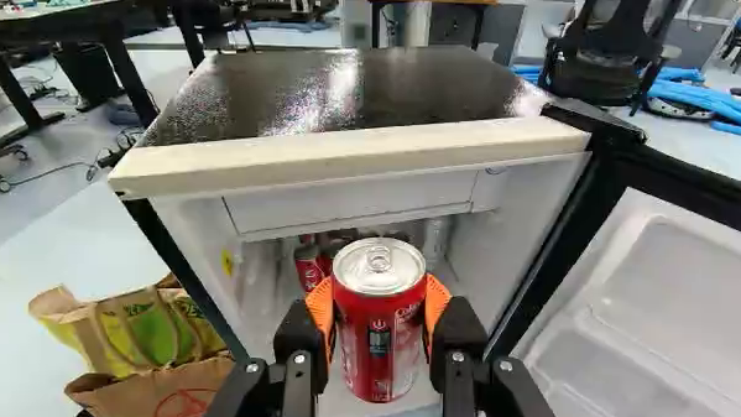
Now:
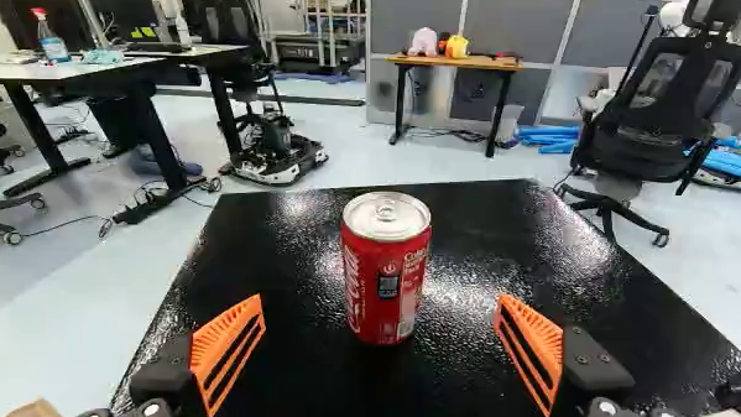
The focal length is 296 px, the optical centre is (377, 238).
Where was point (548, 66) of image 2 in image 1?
[521, 1]
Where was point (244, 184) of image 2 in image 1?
hidden
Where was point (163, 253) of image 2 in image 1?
hidden
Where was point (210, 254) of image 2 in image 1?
moved
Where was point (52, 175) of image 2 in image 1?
[28, 130]
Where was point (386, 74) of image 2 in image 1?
[360, 16]
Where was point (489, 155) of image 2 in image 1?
hidden
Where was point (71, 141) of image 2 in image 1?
[41, 98]
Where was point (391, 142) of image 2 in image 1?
hidden
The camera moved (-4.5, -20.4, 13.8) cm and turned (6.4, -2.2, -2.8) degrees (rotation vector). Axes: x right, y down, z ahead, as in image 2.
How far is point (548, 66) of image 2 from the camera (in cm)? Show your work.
Match in image 1: (521, 1)
Lens distortion: small
Without the rotation = (521, 1) rotated by (-6.4, 2.2, 2.8) degrees = (534, 54)
Parallax in x = 534 − 548 = -14 px
Pixels from centre = 534 − 377 = 157 px
Depth = (focal length × move right − pixels from centre × move ahead) ÷ parallax = (296 × (-4.5) − 157 × 13.8) ÷ (-14) = (-1332 − 2166.6) ÷ (-14) = -3498.6 ÷ (-14) = 249.9 cm
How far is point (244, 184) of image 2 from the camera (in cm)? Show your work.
Match in image 1: hidden, so can't triangulate
Estimated depth ≈ 207.9 cm
